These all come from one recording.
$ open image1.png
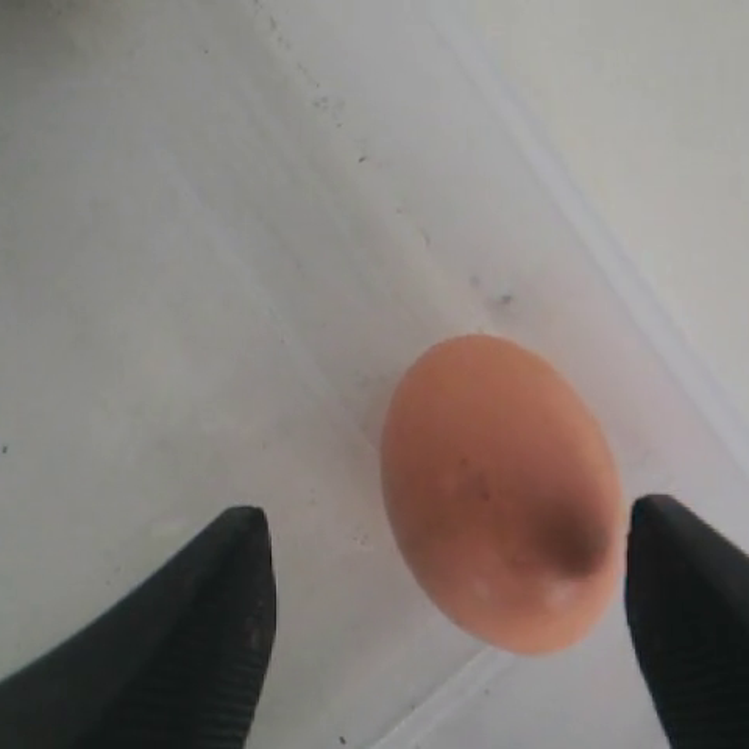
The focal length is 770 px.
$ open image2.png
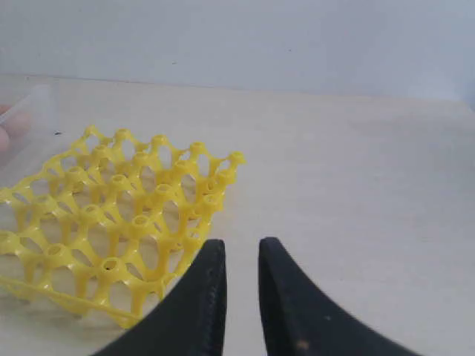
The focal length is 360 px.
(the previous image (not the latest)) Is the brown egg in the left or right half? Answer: Right.
